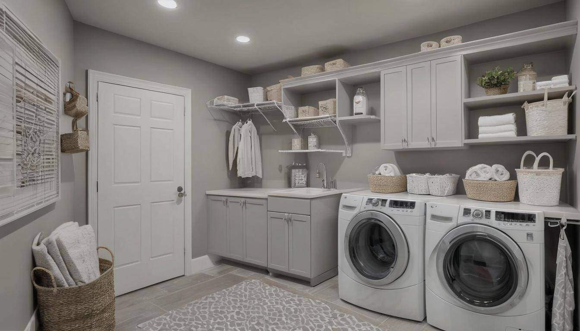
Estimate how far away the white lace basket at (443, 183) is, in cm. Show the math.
Endpoints: (427, 179), (458, 179)
Physical span ≈ 27.6 cm
Span in the image = 458 - 427 = 31 px
Focal length ≈ 310 px
Distance from the camera = focal length · physical span / span in the image = 310 · 27.6 / 31 = 276.0 cm
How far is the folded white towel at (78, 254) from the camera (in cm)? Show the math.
Endpoints: (71, 225), (90, 282)
Physical span ≈ 38.6 cm
Span in the image = √((90 - 71)² + (282 - 225)²) = 60 px
Distance from the camera = focal length · physical span / span in the image = 310 · 38.6 / 60 = 199.4 cm
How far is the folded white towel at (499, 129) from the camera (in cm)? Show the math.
Endpoints: (478, 130), (516, 127)
Physical span ≈ 30.1 cm
Span in the image = √((516 - 478)² + (130 - 127)²) = 38 px
Distance from the camera = focal length · physical span / span in the image = 310 · 30.1 / 38 = 245.6 cm
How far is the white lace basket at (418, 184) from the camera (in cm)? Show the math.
Endpoints: (406, 184), (428, 184)
Physical span ≈ 19.7 cm
Span in the image = 428 - 406 = 22 px
Distance from the camera = focal length · physical span / span in the image = 310 · 19.7 / 22 = 277.6 cm
